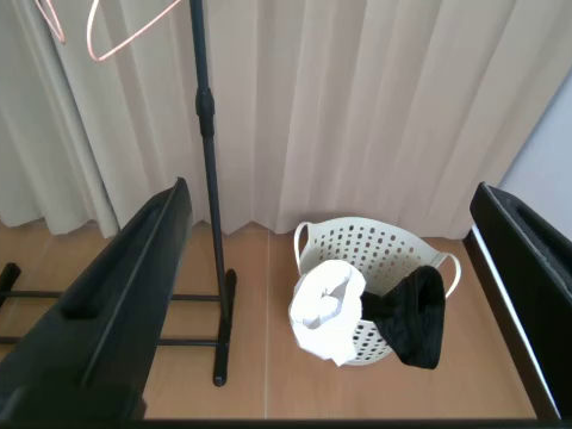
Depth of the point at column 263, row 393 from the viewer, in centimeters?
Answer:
Approximately 113.9 cm.
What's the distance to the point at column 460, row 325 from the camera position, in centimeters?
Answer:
Approximately 134.2 cm.
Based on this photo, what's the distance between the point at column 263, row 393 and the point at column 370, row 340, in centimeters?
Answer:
Approximately 36.1 cm.
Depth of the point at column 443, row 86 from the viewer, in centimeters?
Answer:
Approximately 110.1 cm.
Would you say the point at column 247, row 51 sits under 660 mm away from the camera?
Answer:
No.
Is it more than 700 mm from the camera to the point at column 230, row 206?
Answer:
Yes.
